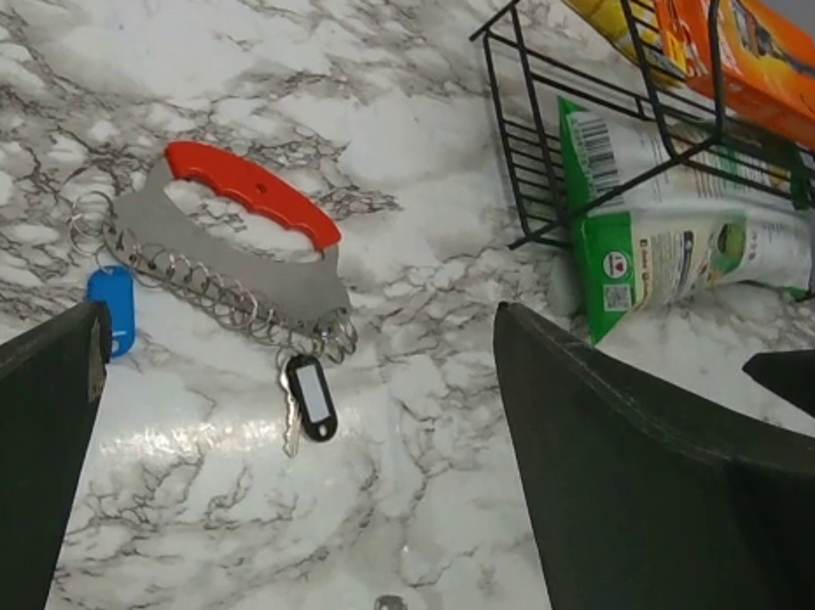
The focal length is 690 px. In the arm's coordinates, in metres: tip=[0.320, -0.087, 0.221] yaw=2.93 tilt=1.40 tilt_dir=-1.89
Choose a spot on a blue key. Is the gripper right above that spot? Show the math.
Blue key: pixel (111, 284)
Spot straight below the gripper: (80, 461)
Offset right in the image ≈ -0.001 m
Offset up in the image ≈ 0.083 m
Image right, in the arm's axes = (cos(yaw), sin(yaw)) = (cos(2.93), sin(2.93)) = (-0.978, 0.210)
Image up, in the arm's axes = (-sin(yaw), cos(yaw)) = (-0.210, -0.978)
Move = offset right · image right + offset up · image up = -0.001 · (-0.978, 0.210) + 0.083 · (-0.210, -0.978) = (-0.016, -0.081) m
Goal = tip + move = (0.320, -0.087) + (-0.016, -0.081) = (0.304, -0.168) m
Length of the move = √((-0.016)² + (-0.081)²) = 0.083 m
Lined up (within 0.02 m)? 0.083 ≥ 0.02, so no
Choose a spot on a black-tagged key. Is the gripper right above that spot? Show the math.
Black-tagged key: pixel (310, 390)
Spot straight below the gripper: (80, 461)
Offset right in the image ≈ 0.116 m
Offset up in the image ≈ 0.047 m
Image right, in the arm's axes = (cos(yaw), sin(yaw)) = (cos(2.93), sin(2.93)) = (-0.978, 0.210)
Image up, in the arm's axes = (-sin(yaw), cos(yaw)) = (-0.210, -0.978)
Move = offset right · image right + offset up · image up = 0.116 · (-0.978, 0.210) + 0.047 · (-0.210, -0.978) = (-0.123, -0.022) m
Goal = tip + move = (0.320, -0.087) + (-0.123, -0.022) = (0.197, -0.109) m
Length of the move = √((-0.123)² + (-0.022)²) = 0.125 m
Lined up (within 0.02 m)? 0.125 ≥ 0.02, so no
